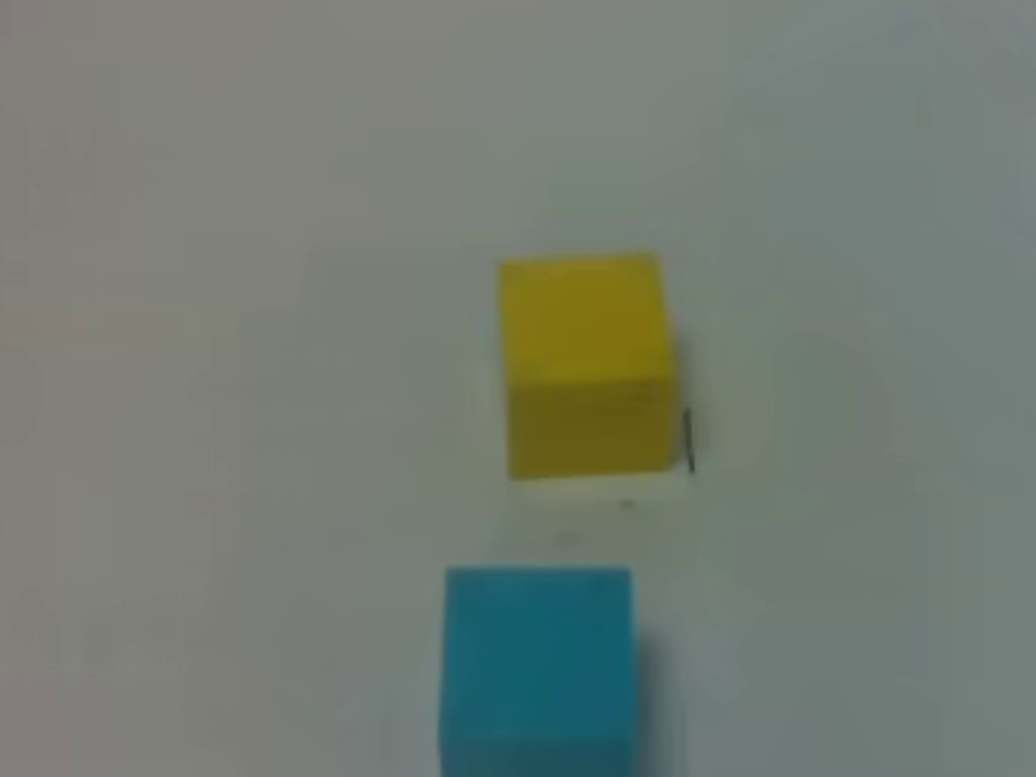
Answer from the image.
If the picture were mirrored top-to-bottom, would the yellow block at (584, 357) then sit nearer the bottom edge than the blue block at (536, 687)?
yes
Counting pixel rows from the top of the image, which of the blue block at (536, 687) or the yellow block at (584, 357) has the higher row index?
the blue block
